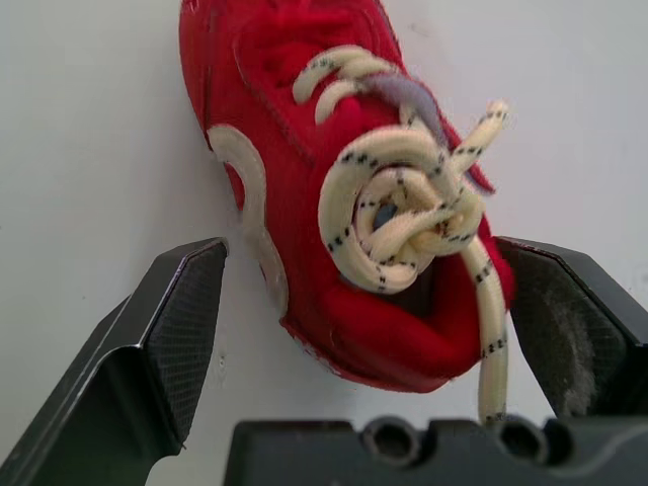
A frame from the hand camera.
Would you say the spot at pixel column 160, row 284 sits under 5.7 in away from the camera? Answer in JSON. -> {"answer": true}
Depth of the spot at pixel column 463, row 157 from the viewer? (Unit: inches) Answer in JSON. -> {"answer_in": 3.2}
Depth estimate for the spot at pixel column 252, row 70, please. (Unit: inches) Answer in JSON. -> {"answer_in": 3.7}
